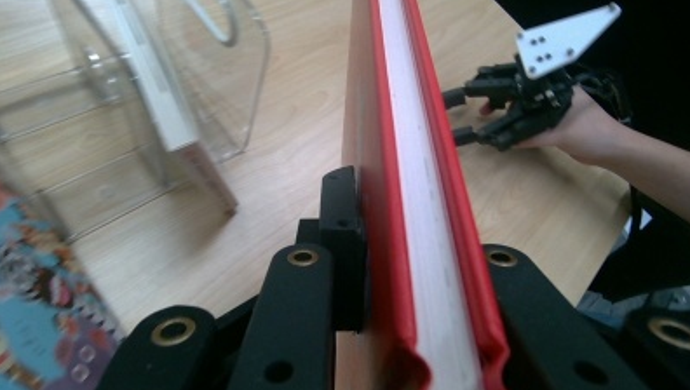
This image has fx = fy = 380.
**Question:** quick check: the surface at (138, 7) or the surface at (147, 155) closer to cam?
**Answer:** the surface at (138, 7)

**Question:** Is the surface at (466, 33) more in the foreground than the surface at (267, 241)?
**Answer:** nope

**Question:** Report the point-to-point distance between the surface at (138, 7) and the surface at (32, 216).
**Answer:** 16.3 cm

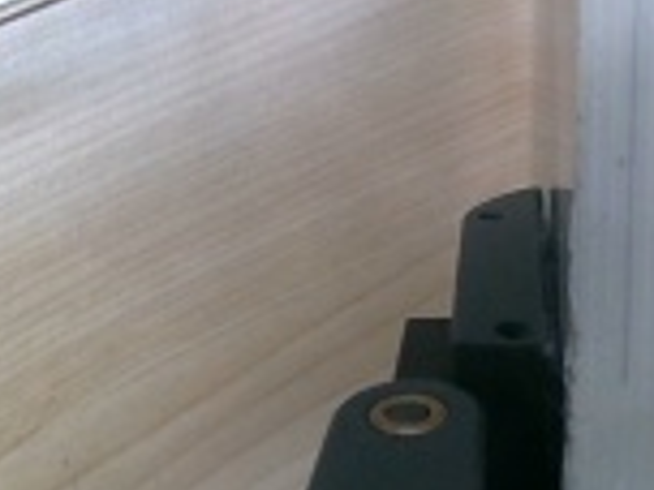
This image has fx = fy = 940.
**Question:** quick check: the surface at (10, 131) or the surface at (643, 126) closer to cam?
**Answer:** the surface at (643, 126)

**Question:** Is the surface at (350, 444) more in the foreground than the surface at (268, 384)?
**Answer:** yep

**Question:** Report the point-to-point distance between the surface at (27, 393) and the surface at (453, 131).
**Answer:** 10.8 cm

